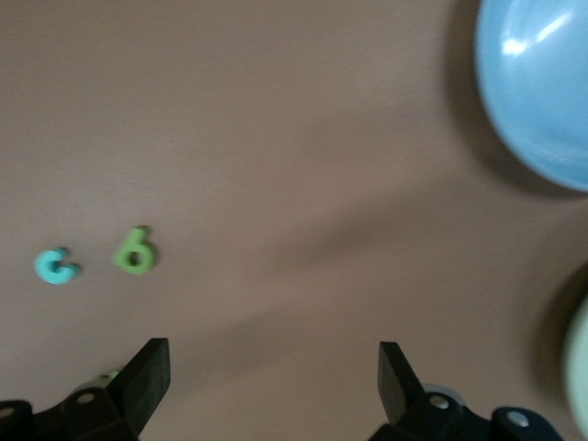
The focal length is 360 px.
Left of the end effector or right of it, where's the glossy blue plate seen at x=531, y=41? Answer: Right
How far forward along the gripper's axis does the glossy blue plate seen at x=531, y=41 sit relative to the gripper's fingertips? Answer: 9.7 centimetres
